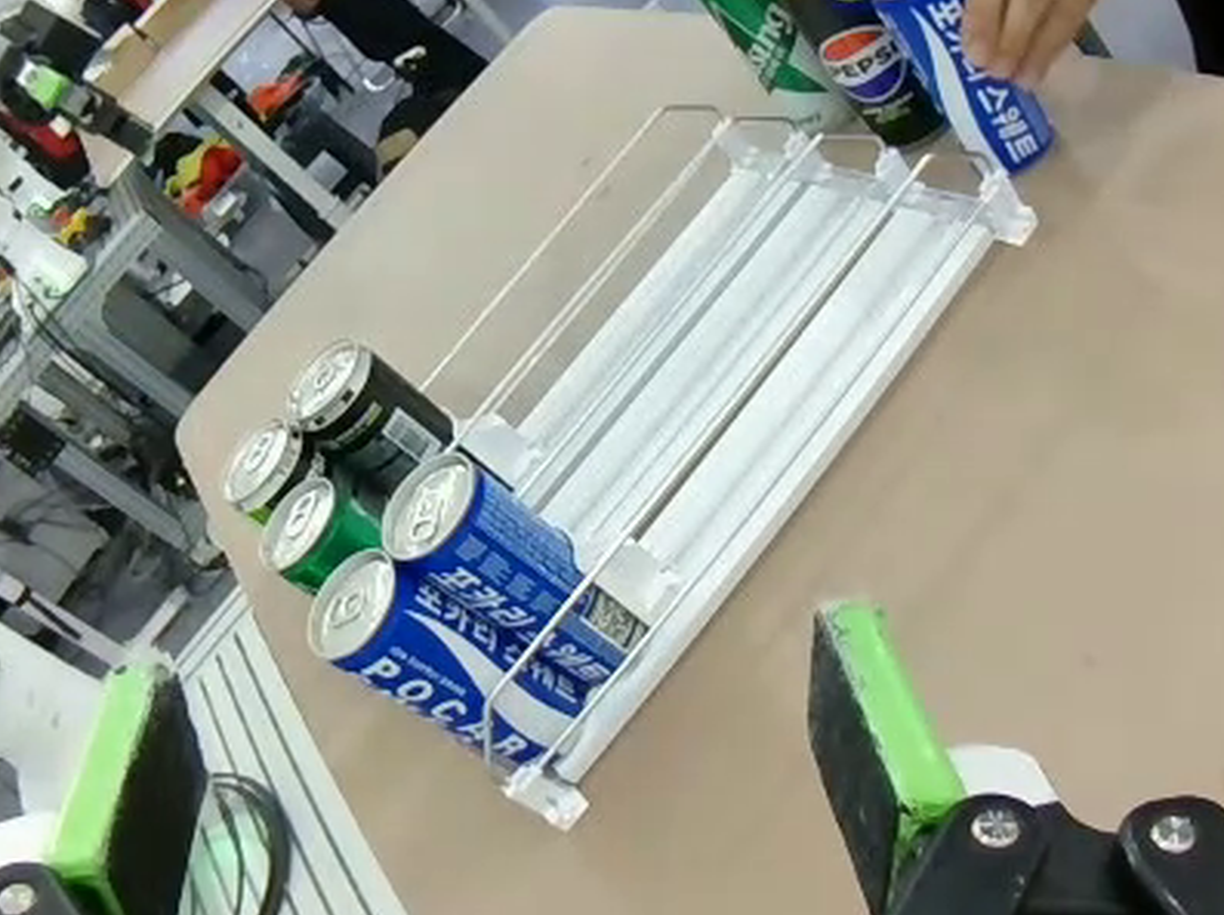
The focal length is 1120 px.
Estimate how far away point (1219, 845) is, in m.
0.09
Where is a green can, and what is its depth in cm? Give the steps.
Position in the image: (322, 528)
Edge pixels: (279, 573), (353, 499)
Size in pixels = √((353 - 279)² + (573 - 499)²) = 105 px
Physical size ≈ 5.0 cm
Distance from the camera = focal length · physical size / size in pixels = 1120 · 5.0 / 105 = 53.3 cm
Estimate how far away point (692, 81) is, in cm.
84.7
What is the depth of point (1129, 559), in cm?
40.0
